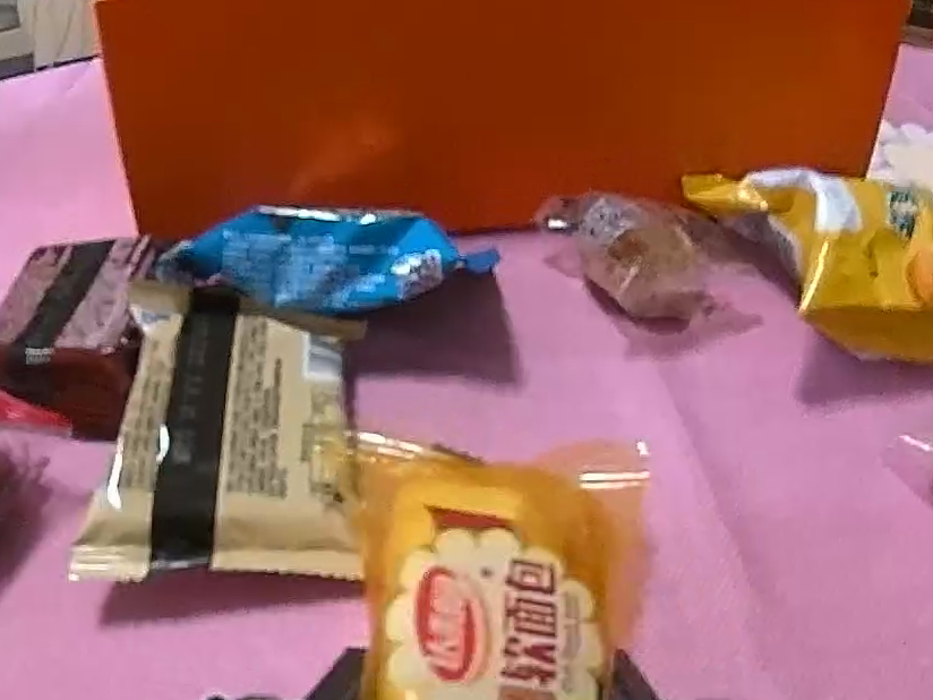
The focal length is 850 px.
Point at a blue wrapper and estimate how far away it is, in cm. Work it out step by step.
Pixel: (331, 255)
Endpoints: (326, 317), (329, 211)
Size in the image = √((329 - 326)² + (317 - 211)²) = 106 px
Real size ≈ 3.0 cm
Distance = focal length · real size / size in the image = 850 · 3.0 / 106 = 24.1 cm
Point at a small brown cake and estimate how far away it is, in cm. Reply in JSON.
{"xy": [636, 255], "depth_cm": 25.1}
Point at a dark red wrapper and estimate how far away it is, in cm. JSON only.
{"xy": [69, 335], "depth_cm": 21.4}
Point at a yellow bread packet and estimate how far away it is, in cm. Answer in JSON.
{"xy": [489, 617], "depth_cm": 13.0}
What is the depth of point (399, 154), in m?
0.268
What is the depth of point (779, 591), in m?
0.192
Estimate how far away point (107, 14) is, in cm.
21.0
